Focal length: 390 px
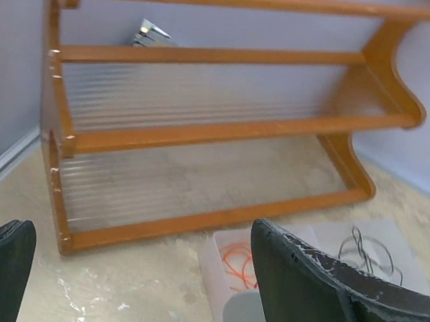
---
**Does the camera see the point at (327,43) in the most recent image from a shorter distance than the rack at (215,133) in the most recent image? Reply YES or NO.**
NO

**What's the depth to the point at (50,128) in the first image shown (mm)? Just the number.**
399

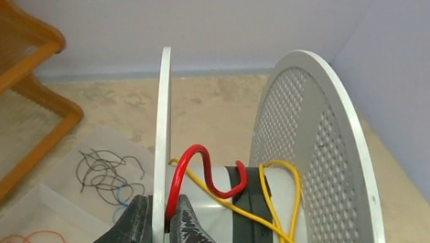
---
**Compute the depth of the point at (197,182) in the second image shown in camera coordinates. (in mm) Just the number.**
167

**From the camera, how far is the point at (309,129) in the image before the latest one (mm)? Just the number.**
479

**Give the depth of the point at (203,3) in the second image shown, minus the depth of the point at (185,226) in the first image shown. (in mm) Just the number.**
267

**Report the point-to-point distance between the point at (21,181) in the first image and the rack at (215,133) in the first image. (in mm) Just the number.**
259

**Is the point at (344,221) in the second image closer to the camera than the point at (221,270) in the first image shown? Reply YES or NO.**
YES

